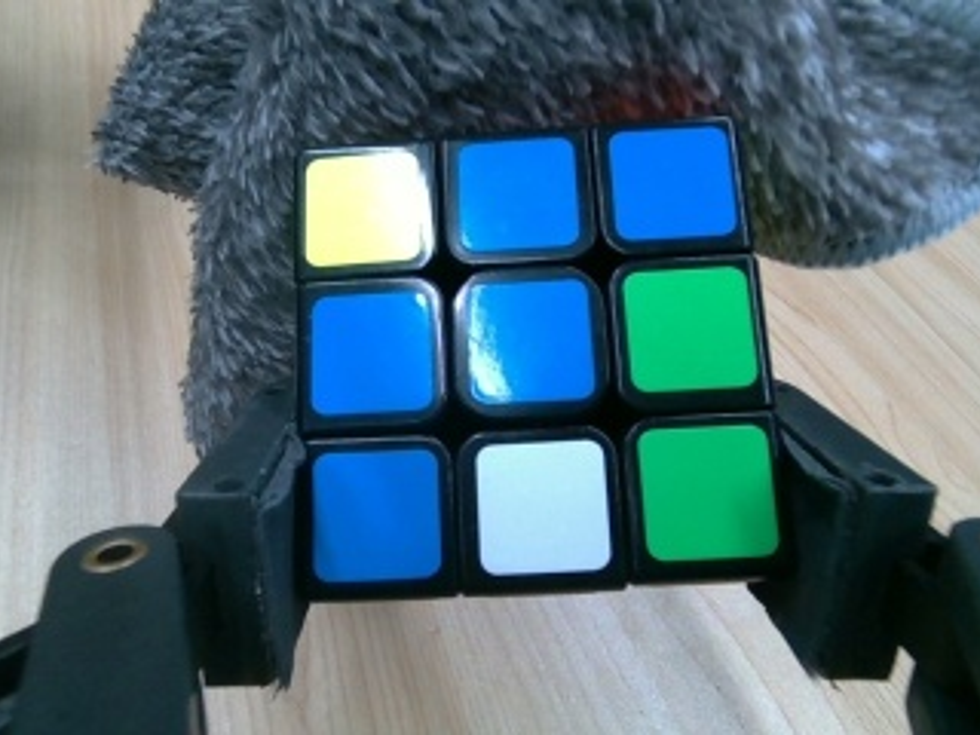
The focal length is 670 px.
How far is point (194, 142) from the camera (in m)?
0.123
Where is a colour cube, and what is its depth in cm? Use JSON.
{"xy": [540, 421], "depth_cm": 8.0}
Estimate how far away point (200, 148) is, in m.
0.122
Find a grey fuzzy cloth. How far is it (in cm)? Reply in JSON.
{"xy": [883, 59], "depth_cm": 10.6}
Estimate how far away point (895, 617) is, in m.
0.068
